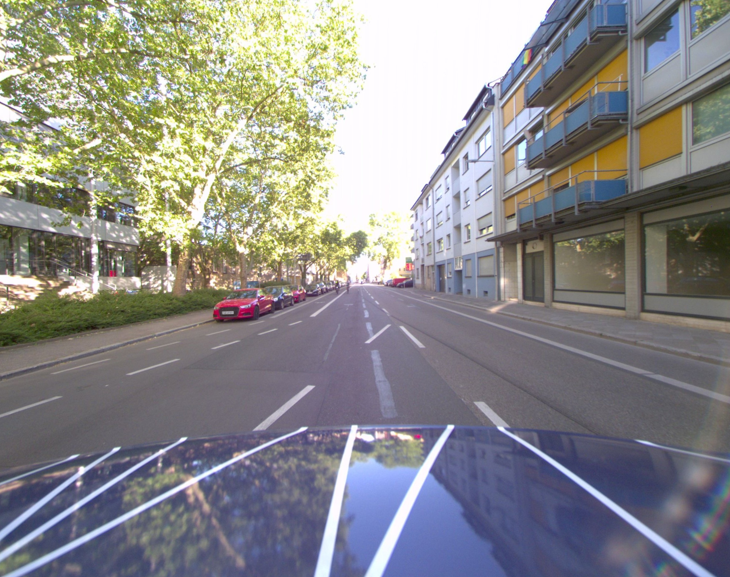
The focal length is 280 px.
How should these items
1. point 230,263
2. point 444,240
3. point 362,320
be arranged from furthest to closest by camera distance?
point 230,263, point 444,240, point 362,320

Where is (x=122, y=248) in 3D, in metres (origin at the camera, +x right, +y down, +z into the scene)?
(-22.23, -3.66, 25.18)

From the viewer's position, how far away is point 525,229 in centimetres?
1264

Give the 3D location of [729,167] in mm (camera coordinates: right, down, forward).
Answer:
(8561, -2854, 6950)

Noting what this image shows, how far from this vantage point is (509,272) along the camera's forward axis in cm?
1715

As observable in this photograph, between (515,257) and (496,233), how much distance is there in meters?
1.77

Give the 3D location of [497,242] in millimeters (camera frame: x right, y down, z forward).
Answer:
(7658, -2705, 16733)

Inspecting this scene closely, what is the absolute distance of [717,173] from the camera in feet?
20.7

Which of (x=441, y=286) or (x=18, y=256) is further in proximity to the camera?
(x=441, y=286)

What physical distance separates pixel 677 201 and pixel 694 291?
859 cm

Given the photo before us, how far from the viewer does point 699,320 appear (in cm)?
766

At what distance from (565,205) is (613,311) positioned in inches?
158

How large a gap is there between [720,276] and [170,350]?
72.1ft

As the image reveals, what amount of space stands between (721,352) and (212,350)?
447 inches

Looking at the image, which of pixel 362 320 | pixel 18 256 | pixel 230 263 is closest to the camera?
pixel 362 320

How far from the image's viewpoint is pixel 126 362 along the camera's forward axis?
660cm

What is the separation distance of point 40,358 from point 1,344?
44.5 inches

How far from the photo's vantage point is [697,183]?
664cm

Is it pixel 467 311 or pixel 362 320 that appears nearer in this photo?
pixel 362 320

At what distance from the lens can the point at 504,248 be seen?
1707cm

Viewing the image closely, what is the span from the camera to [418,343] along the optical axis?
7.50 metres

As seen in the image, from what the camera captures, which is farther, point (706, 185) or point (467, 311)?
point (467, 311)

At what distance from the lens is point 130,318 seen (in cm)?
1061
